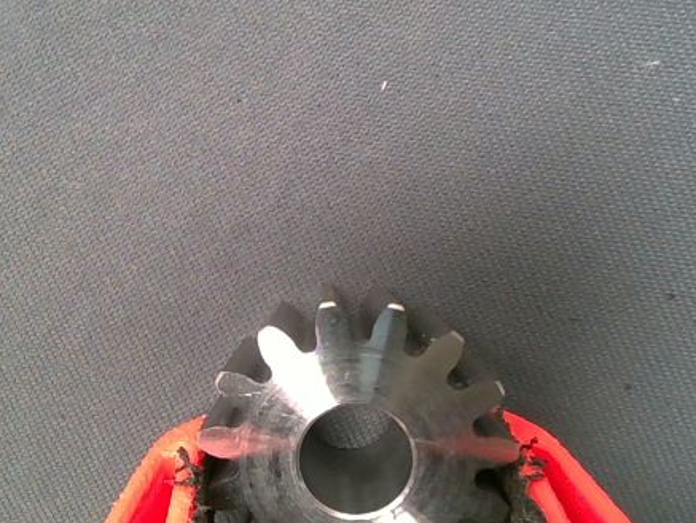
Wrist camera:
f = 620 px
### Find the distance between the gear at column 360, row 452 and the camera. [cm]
9.2

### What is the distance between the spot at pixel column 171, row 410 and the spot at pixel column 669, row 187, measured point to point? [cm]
9.2

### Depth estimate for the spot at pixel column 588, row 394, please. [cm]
10.6

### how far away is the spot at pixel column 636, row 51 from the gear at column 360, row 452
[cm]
7.8

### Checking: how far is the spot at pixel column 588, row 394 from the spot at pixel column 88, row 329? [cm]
8.7

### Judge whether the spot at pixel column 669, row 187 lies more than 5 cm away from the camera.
yes

